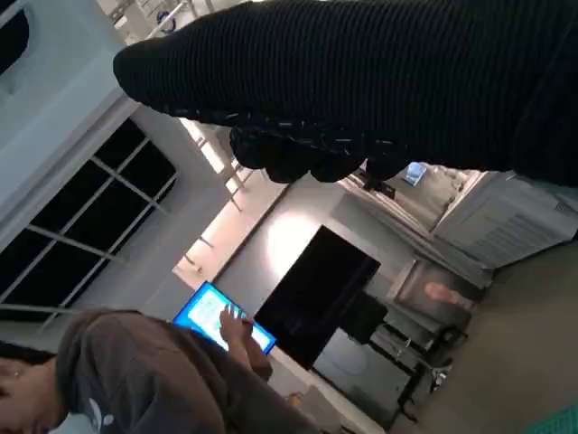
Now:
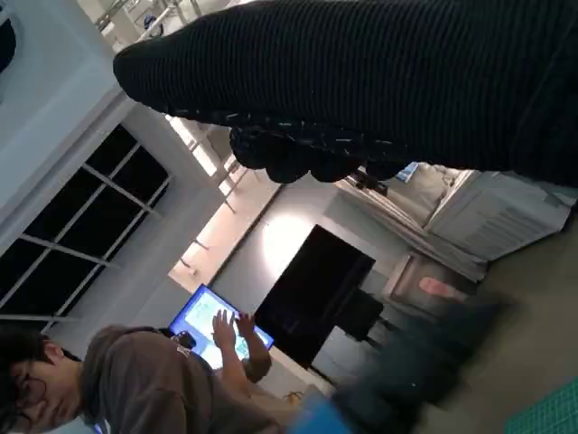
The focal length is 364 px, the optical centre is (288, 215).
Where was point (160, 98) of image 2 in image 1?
on the gripper
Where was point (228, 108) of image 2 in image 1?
on the gripper
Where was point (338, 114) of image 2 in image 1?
on the gripper
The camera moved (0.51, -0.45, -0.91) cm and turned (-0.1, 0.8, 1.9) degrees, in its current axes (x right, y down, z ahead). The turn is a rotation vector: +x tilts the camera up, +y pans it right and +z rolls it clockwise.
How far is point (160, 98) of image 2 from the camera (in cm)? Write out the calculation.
Same point in image 1: it moves with the camera, so can't triangulate
Depth by eye ~ 7.9 cm
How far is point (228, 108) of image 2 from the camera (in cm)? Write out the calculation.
Same point in image 1: it moves with the camera, so can't triangulate
Depth by eye ~ 7.4 cm
